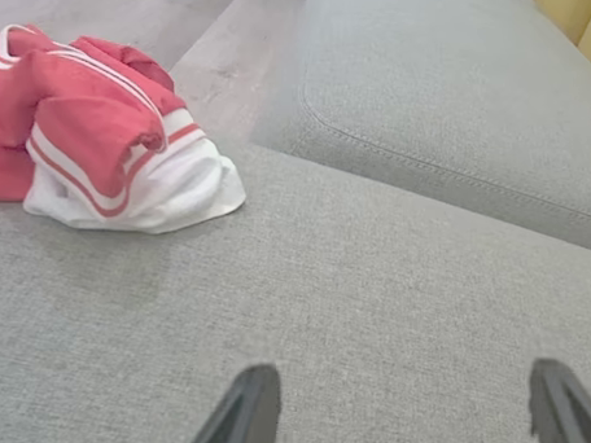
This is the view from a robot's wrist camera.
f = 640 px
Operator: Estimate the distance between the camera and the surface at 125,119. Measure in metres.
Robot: 0.268 metres
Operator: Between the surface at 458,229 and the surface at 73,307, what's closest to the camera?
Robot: The surface at 73,307
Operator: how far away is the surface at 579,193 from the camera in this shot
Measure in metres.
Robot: 0.621 metres
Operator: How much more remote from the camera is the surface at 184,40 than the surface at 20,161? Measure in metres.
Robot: 1.413 metres
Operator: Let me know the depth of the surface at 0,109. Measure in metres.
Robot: 0.299 metres
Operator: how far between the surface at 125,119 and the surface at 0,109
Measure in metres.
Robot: 0.067 metres
